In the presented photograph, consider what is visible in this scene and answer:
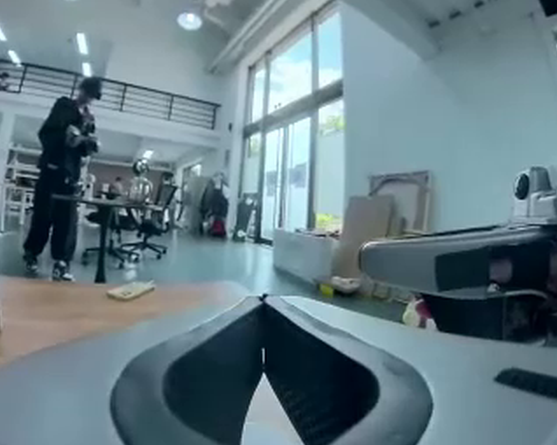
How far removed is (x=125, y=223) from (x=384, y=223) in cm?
265.7

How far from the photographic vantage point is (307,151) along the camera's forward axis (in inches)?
157.29

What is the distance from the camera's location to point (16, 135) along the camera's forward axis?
356.2 centimetres

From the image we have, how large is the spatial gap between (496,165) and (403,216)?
963mm

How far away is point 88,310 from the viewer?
0.586 metres

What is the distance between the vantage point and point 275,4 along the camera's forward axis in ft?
11.584

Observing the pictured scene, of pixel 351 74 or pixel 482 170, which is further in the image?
pixel 351 74

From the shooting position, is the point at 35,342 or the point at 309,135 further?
the point at 309,135

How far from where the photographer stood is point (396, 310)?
7.121 ft

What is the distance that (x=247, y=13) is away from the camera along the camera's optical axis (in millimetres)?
4128

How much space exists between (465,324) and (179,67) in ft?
20.699

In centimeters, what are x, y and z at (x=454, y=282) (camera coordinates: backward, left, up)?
(-13.4, -9.5, -3.6)

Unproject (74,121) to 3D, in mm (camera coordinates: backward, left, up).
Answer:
(-1476, 1450, 659)

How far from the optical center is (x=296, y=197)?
13.814ft

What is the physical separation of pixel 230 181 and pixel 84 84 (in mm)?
3830

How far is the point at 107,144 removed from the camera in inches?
186.67

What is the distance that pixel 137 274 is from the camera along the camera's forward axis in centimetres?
232.8

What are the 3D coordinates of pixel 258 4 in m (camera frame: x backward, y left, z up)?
(-3.857, 0.313, 3.999)

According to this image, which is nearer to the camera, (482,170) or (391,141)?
(482,170)

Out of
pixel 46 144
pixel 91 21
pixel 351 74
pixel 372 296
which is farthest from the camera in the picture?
pixel 91 21

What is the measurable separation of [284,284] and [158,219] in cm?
166.2

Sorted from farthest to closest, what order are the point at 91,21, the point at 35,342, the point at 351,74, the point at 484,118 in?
the point at 91,21 > the point at 351,74 > the point at 484,118 > the point at 35,342

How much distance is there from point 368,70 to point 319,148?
134.3 centimetres
